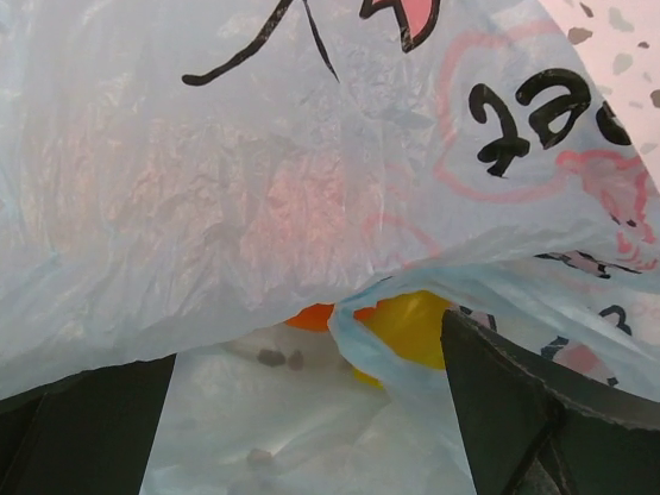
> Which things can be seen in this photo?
Printed plastic bag, yellow and orange objects, dark gripper jaws, speckled surface
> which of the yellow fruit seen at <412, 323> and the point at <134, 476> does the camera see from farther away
yellow fruit seen at <412, 323>
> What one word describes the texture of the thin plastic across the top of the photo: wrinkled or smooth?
Wrinkled
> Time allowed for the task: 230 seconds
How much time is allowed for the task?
The task is allowed 230 seconds.
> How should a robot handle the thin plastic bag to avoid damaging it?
Grip it gently and lift it slowly so the thin plastic doesn't tear.
